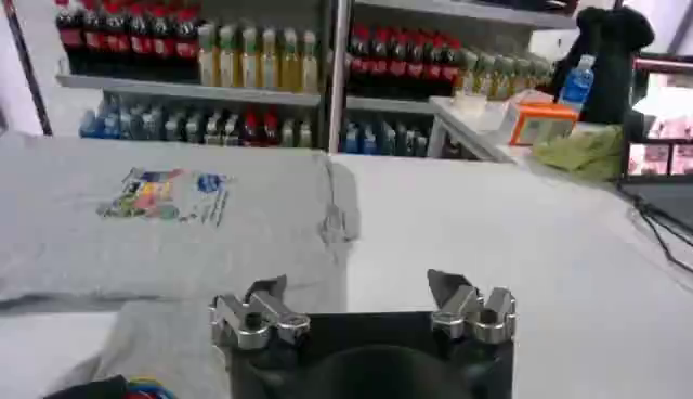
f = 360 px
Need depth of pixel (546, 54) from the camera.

Close to 1.64 m.

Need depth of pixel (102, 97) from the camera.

Close to 1.46 m.

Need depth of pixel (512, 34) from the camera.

Close to 1.66 m.

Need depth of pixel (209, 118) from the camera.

Close to 1.46 m.

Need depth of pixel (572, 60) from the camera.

Close to 1.18 m.

